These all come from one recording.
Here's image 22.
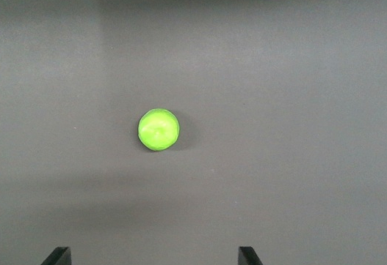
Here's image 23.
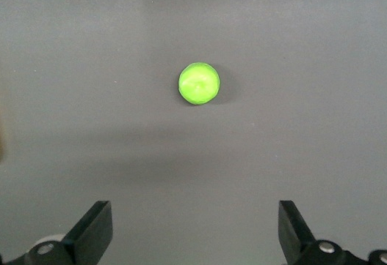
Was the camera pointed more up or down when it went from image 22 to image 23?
Down.
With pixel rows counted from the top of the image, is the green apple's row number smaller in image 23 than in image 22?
Yes.
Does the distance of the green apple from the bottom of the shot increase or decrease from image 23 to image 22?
Decrease.
